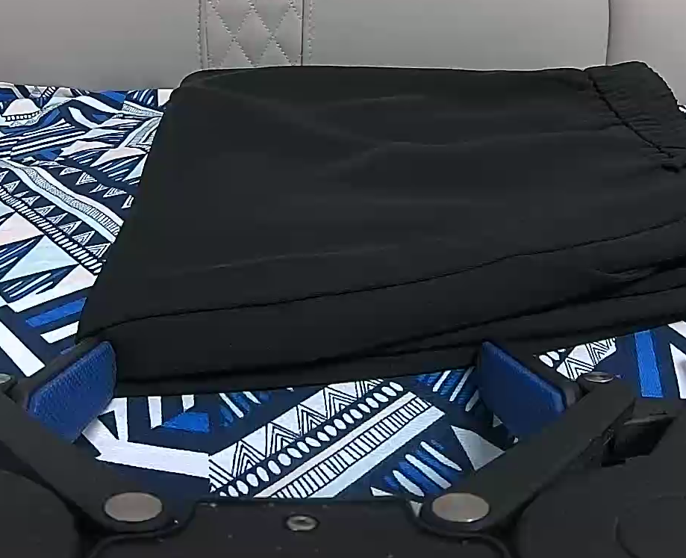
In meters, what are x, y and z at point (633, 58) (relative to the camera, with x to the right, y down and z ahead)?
(0.292, -0.207, 0.467)

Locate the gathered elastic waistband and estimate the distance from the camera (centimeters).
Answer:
(639,114), 27.5 centimeters

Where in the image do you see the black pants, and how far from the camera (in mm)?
(416, 219), 189 mm

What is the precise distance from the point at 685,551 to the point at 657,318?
5.67 inches

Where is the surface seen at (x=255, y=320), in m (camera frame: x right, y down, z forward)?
(-0.024, 0.011, 0.152)

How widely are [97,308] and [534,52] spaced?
1.429ft

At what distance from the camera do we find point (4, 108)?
0.386 m

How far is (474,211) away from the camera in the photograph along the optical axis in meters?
0.195

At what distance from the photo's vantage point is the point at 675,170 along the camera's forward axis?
0.723ft

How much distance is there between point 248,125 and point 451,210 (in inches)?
4.73

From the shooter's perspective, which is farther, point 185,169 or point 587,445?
point 185,169

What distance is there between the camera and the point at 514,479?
0.071 metres

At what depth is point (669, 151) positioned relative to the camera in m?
0.244

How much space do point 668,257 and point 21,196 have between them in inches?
11.54

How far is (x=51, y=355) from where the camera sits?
0.536 ft

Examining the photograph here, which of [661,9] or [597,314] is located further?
[661,9]

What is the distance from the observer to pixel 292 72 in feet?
1.062

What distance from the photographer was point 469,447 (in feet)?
0.471

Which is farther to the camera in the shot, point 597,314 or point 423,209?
point 423,209
